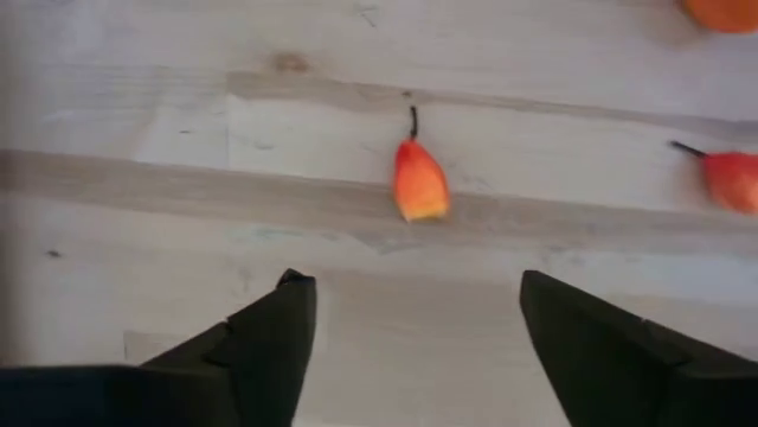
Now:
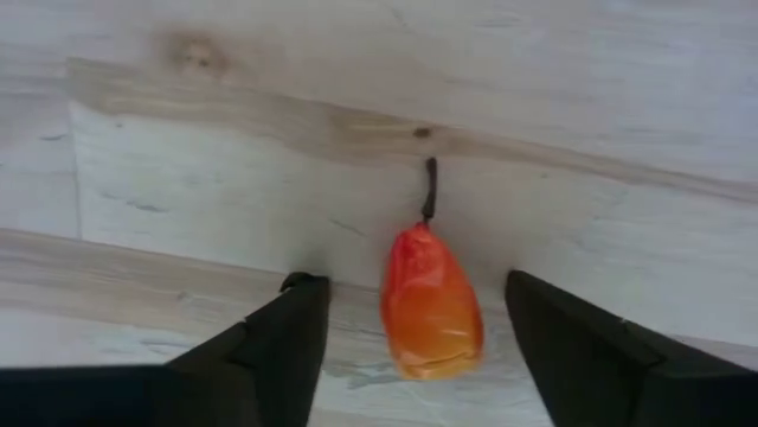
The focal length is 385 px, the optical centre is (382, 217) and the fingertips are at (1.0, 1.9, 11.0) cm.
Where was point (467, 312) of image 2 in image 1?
[438, 181]
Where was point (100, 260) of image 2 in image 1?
[236, 181]
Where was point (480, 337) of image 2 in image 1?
[447, 197]
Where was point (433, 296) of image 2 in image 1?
[419, 171]
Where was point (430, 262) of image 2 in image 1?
[416, 155]
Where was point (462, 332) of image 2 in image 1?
[436, 193]
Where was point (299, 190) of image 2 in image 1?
[345, 131]
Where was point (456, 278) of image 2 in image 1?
[430, 162]
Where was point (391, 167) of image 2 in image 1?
[393, 115]
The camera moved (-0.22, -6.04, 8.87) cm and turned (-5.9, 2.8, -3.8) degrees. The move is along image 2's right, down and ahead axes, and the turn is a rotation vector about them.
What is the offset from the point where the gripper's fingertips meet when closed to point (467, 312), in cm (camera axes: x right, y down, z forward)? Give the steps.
Match in image 1: (438, 181)
Lens distortion: small
Without the rotation = (438, 181) rotated by (5.9, -2.8, 3.8) degrees = (423, 144)
Shift in y = 144 - 312 = -168 px
Pixels from centre = 144 - 217 = -73 px
Depth = (focal length * move down - pixels from centre * move ahead) / shift = (385 * (-6.04) - (-73) * 8.87) / (-168) = (-2325.4 - (-647.51)) / (-168) = -1677.89 / (-168) = 10.0 cm
Right of the camera = (x - centre x) * depth / focal length = (467 - 382) * 10.0 / 385 = 2.2 cm
Down from the camera = (y - centre y) * depth / focal length = (312 - 217) * 10.0 / 385 = 2.5 cm
Offset = (right, down, depth) - fingertips = (2.2, 2.5, 10.0) - (1.0, 1.9, 11.0) = (1.2, 0.6, -1.0) cm
Between the fingers? yes
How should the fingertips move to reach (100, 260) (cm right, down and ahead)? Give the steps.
Match in image 1: (236, 181)
Lens distortion: small
Without the rotation = (236, 181) rotated by (5.9, -2.8, 3.8) degrees = (216, 129)
Shift in y = 129 - 260 = -131 px
Pixels from centre = 129 - 217 = -88 px
Depth = (focal length * move down - pixels from centre * move ahead) / shift = (385 * (-6.04) - (-88) * 8.87) / (-131) = (-2325.4 - (-780.56)) / (-131) = -1544.84 / (-131) = 11.8 cm
Right of the camera: about -8.8 cm
Down from the camera: about 1.3 cm
Offset = (right, down, depth) - fingertips = (-8.8, 1.3, 11.8) - (1.0, 1.9, 11.0) = (-9.8, -0.6, 0.8) cm
Between the fingers? no
